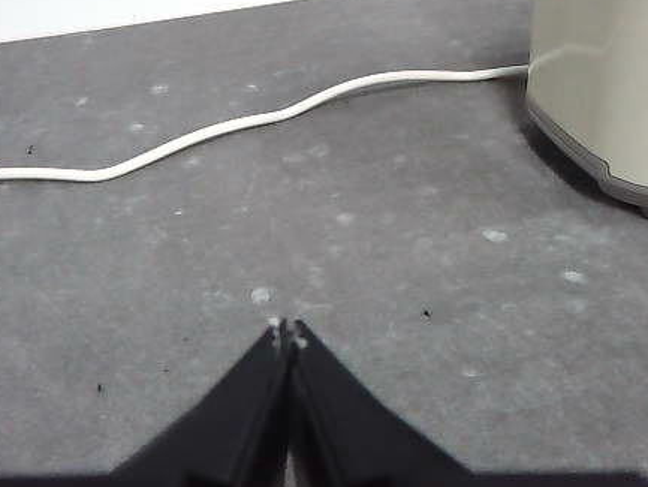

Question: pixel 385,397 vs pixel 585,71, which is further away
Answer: Pixel 585,71 sits farther back.

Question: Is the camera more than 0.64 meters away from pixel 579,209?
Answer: No.

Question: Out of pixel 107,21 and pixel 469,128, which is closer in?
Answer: Pixel 469,128, by the look of it.

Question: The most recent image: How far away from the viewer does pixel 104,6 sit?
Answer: The camera is 0.707 meters from pixel 104,6.

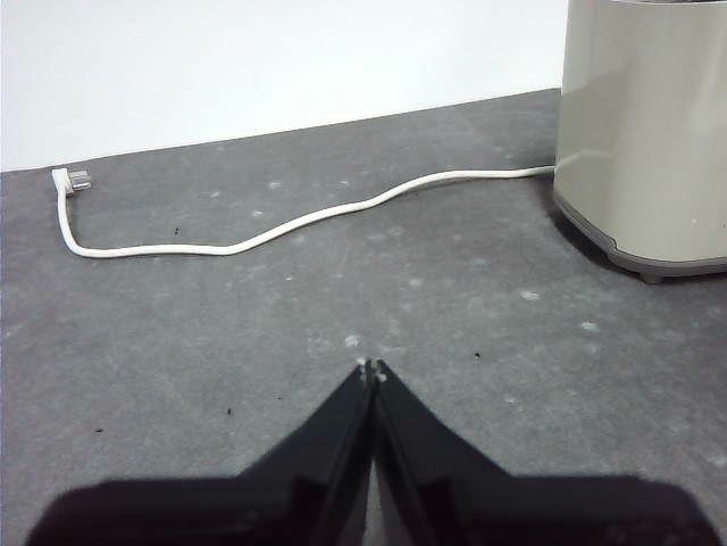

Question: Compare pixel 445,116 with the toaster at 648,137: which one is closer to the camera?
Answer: the toaster at 648,137

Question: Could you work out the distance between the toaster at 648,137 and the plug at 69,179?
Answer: Looks like 0.605 meters.

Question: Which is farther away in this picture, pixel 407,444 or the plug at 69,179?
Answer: That would be the plug at 69,179.

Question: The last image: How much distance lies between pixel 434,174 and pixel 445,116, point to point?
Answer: They're about 0.234 meters apart.

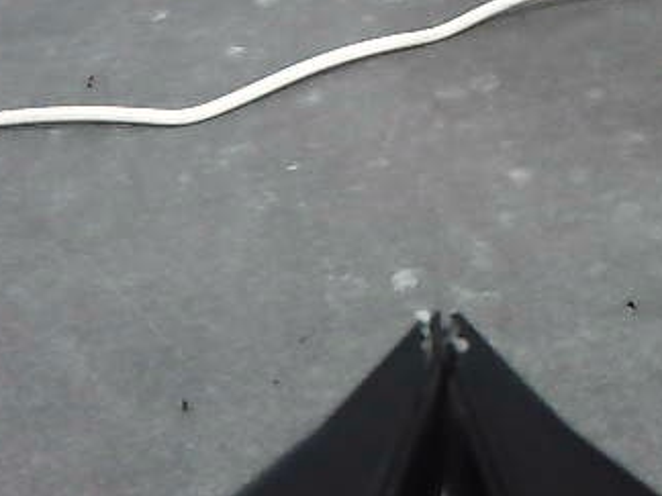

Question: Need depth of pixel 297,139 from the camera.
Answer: I'd say 0.424 meters.

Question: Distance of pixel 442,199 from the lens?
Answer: The depth is 0.367 meters.

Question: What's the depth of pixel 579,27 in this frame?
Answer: It's about 0.469 meters away.

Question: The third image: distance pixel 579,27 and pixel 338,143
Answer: 0.154 meters or so.

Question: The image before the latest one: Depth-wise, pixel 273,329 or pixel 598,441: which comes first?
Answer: I'd say pixel 598,441.

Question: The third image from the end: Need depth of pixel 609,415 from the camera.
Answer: Somewhere near 0.261 meters.

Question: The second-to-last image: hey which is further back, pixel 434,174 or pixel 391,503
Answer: That would be pixel 434,174.

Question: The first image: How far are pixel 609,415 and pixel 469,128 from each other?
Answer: It's about 0.239 meters.

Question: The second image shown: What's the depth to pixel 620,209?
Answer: Close to 0.327 meters.

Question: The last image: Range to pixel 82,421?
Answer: The camera is 0.309 meters from pixel 82,421.

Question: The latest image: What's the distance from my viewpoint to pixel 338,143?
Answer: The camera is 0.416 meters from pixel 338,143.

